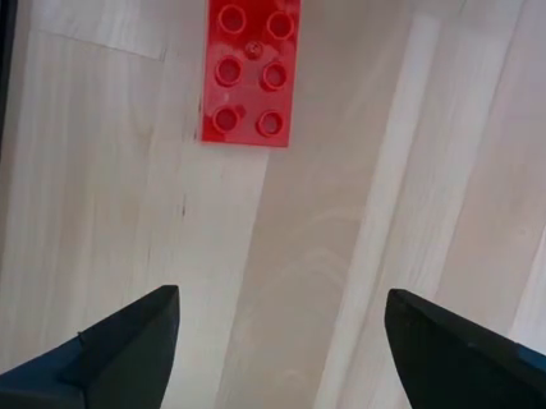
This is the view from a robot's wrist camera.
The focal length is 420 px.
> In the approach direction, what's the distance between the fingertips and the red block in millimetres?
56 mm.
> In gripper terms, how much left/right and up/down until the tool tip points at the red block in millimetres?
Left by 9 mm, then up by 60 mm.
